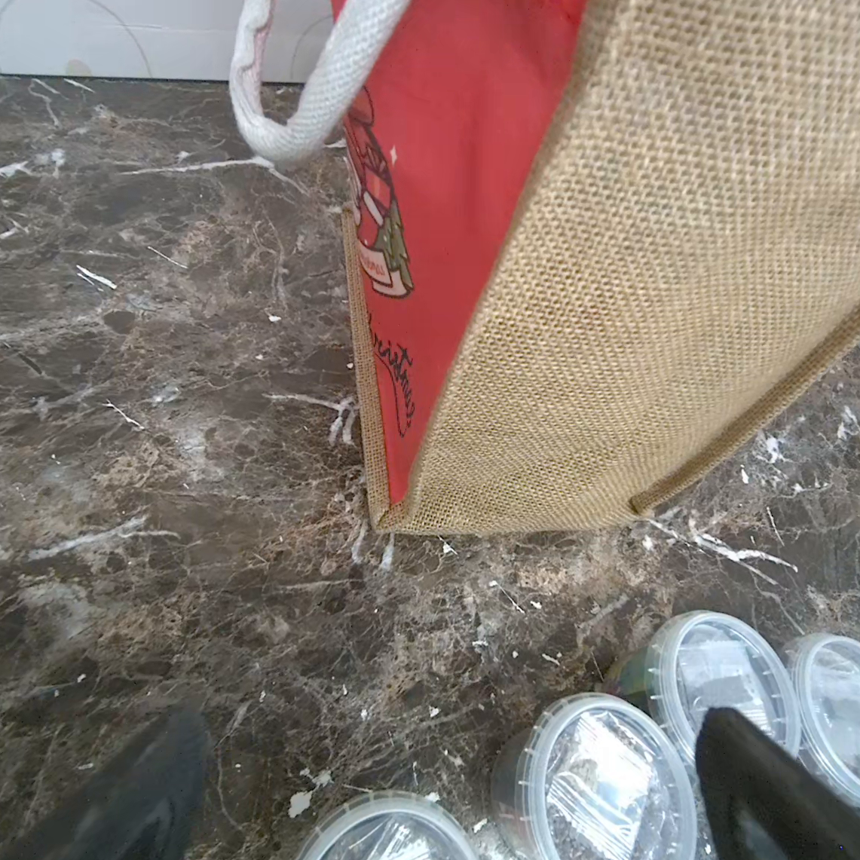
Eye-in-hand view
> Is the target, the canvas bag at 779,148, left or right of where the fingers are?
Right.
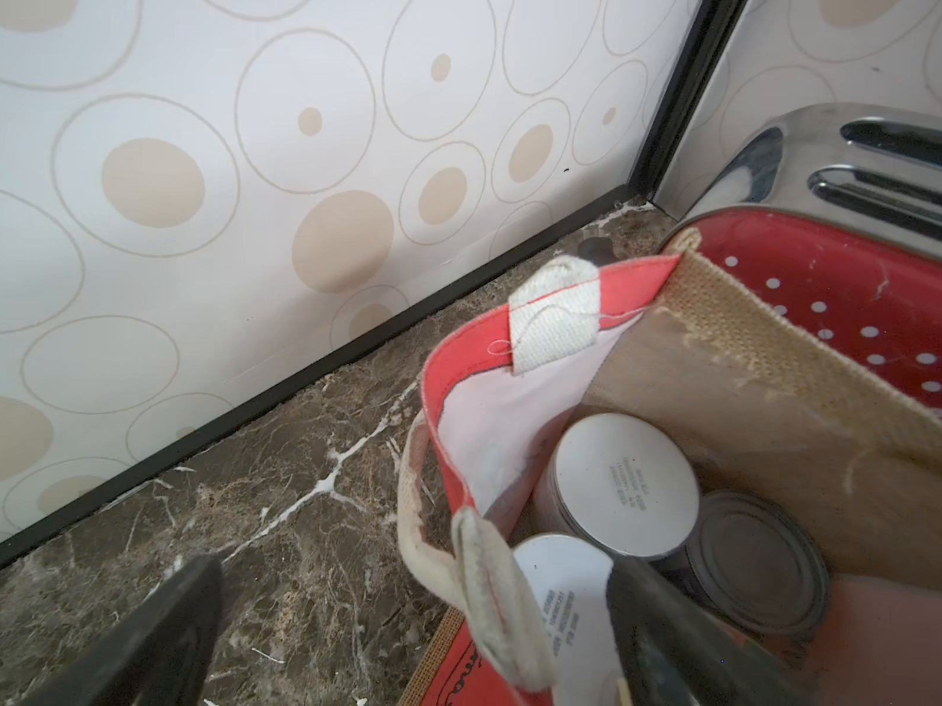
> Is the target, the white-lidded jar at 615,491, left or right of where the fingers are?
Right.
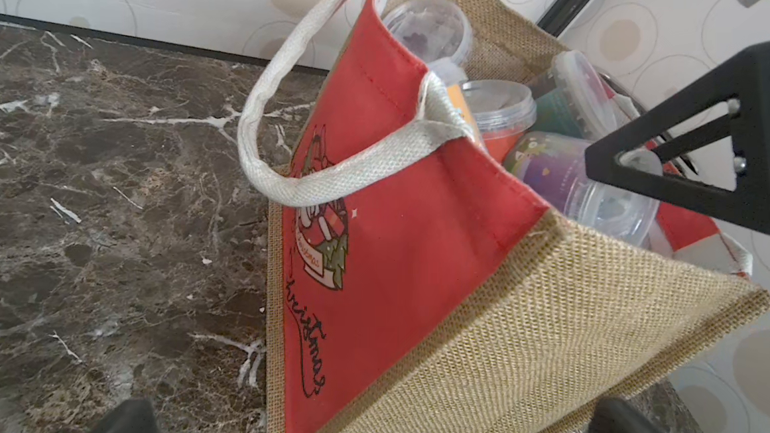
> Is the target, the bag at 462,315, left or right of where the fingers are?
Right.
